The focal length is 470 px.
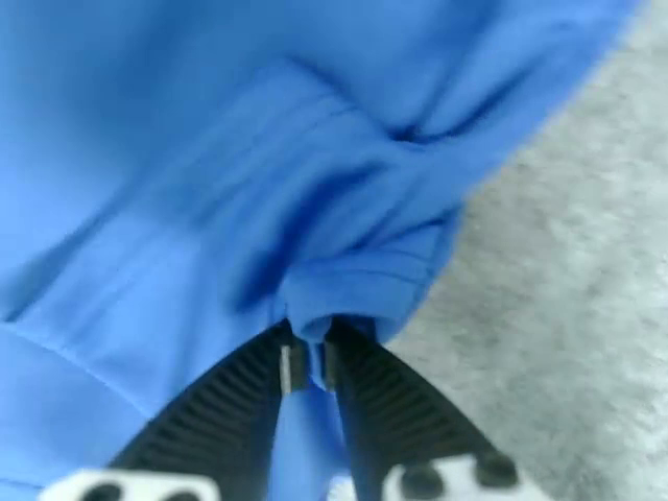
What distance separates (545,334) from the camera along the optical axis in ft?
0.484

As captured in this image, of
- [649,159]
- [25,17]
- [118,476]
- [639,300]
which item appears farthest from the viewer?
[639,300]

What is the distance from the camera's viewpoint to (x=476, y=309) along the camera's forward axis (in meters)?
0.143

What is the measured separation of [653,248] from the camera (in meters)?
0.134

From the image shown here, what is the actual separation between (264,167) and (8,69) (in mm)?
59

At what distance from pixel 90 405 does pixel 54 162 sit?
72 mm

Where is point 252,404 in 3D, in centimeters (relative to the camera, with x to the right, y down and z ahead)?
(-1.7, 3.1, 9.6)

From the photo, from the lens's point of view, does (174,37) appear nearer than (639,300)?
Yes

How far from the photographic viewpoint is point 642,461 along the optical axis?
168mm

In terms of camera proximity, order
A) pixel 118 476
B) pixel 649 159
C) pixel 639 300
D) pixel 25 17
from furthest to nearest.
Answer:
pixel 639 300 → pixel 649 159 → pixel 25 17 → pixel 118 476

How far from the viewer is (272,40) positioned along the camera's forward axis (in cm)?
10.2

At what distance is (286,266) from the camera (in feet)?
0.400

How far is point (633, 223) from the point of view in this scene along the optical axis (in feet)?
0.428

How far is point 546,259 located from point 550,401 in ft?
0.184

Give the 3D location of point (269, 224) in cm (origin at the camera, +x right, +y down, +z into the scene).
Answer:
(-1.5, -0.7, 11.5)

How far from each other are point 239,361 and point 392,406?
36 millimetres

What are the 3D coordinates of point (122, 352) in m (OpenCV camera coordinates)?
(-0.058, 0.028, 0.131)

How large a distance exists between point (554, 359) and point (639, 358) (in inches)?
1.07

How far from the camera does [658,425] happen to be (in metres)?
0.163

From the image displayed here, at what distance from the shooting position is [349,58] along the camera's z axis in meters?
0.103

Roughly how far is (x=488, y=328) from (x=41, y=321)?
12.8cm

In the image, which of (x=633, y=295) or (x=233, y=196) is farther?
(x=633, y=295)

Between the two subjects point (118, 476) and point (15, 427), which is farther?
point (15, 427)
